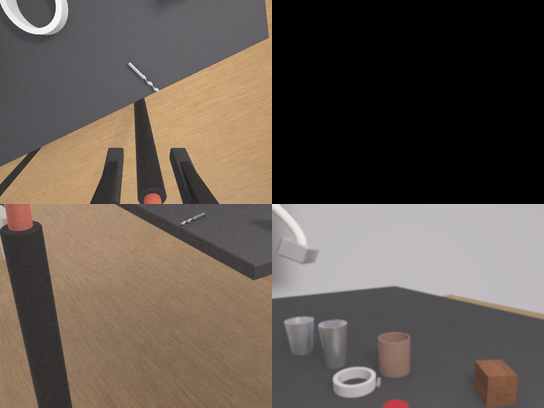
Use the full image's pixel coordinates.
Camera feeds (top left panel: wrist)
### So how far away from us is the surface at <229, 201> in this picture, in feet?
6.5 ft

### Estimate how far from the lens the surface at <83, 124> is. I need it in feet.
1.1 ft

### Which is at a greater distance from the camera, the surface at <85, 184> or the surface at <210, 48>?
The surface at <85, 184>

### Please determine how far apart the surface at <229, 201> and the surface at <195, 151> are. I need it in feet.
3.7 ft

